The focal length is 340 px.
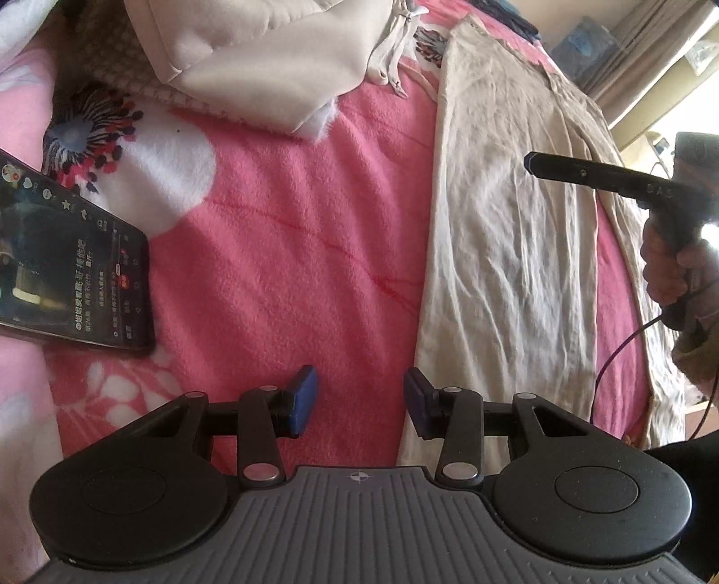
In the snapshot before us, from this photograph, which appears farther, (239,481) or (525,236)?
(525,236)

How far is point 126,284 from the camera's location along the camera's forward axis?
0.145 meters

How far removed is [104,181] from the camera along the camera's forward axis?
0.159 metres

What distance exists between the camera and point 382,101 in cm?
27.1

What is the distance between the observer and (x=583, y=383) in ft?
0.820

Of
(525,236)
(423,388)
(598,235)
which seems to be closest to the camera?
(423,388)

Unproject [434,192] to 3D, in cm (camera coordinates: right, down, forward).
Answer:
(5.6, -7.9, 24.3)

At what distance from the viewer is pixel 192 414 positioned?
0.082 metres

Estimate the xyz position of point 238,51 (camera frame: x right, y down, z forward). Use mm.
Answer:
(-76, -153, 158)

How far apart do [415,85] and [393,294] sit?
251mm

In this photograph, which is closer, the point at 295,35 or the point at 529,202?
the point at 295,35

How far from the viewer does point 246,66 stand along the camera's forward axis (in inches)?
6.74

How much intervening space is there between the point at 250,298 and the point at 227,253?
2.9 cm

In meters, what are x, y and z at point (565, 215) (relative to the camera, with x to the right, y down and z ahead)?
(0.227, -0.090, 0.315)

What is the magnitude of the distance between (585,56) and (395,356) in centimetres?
197.1

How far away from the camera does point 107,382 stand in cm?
12.8

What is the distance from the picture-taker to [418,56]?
14.39 inches

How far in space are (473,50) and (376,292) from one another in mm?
511

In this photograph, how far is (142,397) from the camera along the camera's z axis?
13.6 cm

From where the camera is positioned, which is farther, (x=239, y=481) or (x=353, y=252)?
(x=353, y=252)

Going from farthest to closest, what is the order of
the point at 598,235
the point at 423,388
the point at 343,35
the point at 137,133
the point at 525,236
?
the point at 598,235, the point at 525,236, the point at 343,35, the point at 137,133, the point at 423,388

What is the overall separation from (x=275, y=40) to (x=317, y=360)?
20.8cm

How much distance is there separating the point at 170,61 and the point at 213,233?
0.363ft
